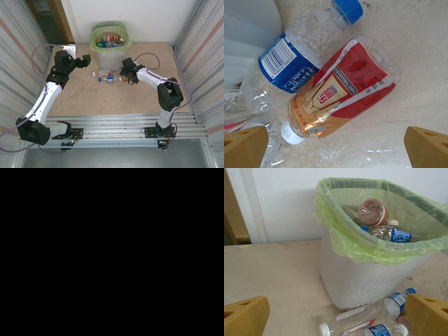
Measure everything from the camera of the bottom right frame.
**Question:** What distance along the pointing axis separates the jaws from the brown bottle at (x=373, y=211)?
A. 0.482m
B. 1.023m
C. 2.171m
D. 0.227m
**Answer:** D.

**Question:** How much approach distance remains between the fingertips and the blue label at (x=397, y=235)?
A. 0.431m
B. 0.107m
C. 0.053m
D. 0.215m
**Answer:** D.

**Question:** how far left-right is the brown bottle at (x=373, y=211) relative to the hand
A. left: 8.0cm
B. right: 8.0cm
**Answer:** B.

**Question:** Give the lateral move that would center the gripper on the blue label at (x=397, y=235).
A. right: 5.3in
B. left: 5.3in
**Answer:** A.

